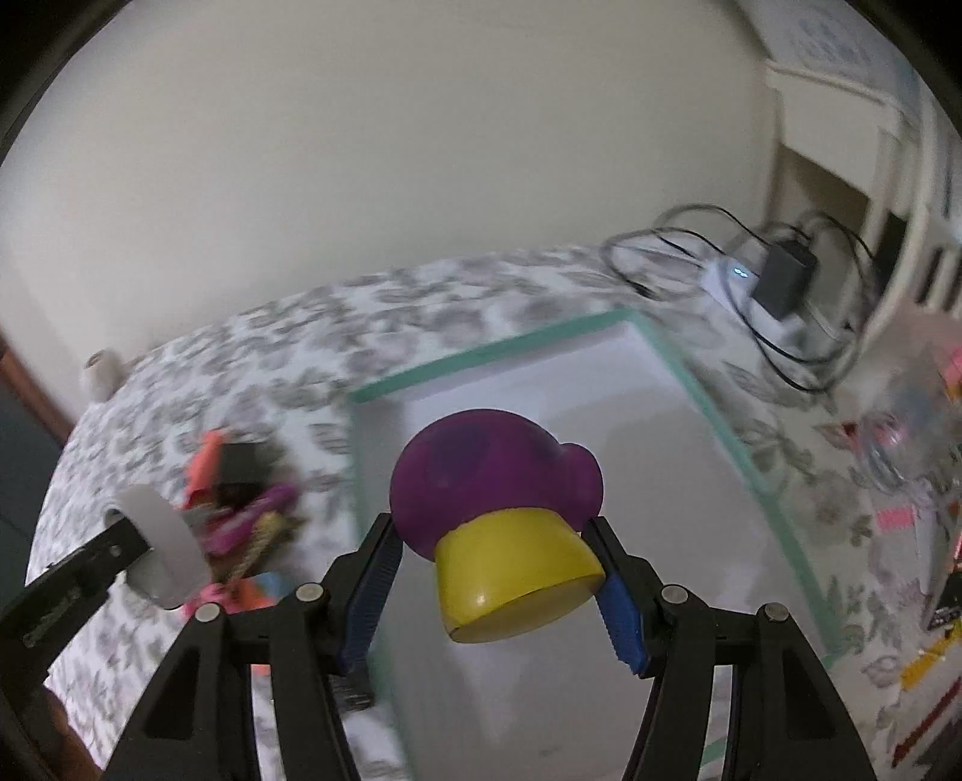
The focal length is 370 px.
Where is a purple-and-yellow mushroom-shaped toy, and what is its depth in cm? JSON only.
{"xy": [489, 497], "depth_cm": 9.1}
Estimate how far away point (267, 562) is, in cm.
22.2
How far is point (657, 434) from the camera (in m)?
0.235
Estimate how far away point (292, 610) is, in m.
0.065
